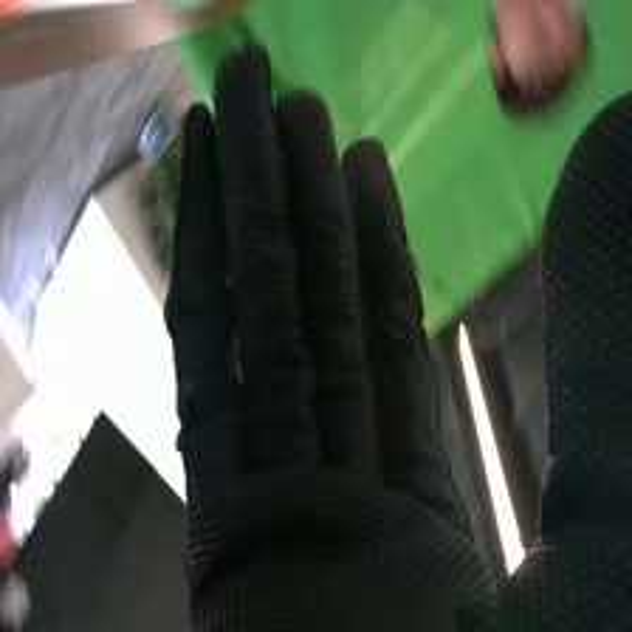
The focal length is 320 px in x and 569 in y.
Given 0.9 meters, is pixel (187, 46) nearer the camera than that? Nope
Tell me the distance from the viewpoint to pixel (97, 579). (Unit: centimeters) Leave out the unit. 67
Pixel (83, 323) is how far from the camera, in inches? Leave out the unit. 95
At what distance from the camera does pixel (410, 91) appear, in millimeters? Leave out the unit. 1317
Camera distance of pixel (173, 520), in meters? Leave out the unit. 0.79
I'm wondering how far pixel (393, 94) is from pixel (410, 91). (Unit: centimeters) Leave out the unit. 7
